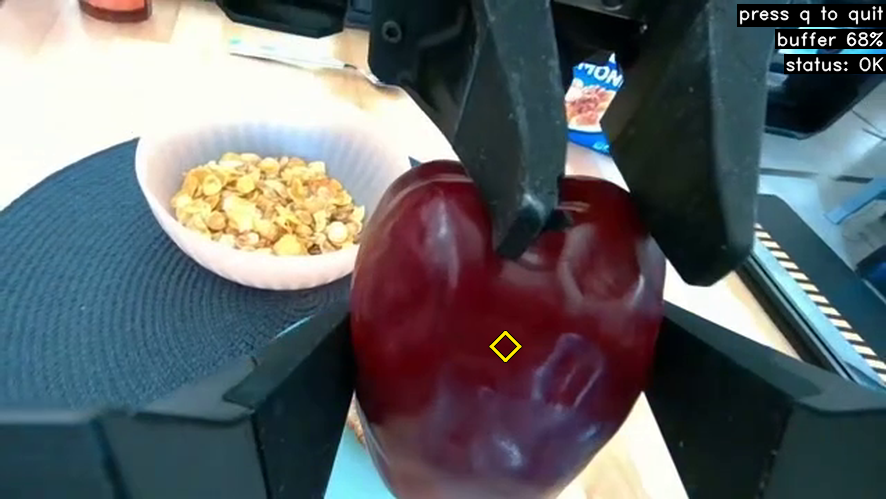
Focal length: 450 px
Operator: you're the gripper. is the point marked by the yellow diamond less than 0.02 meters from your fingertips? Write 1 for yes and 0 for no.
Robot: 0
